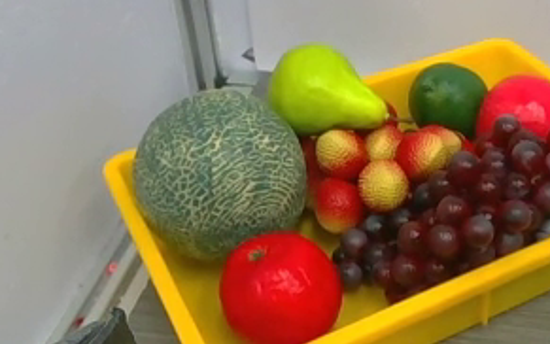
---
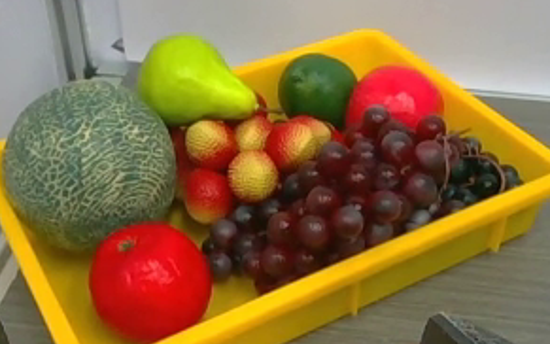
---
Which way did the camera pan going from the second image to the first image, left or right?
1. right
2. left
2

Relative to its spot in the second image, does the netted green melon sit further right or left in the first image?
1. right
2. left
1

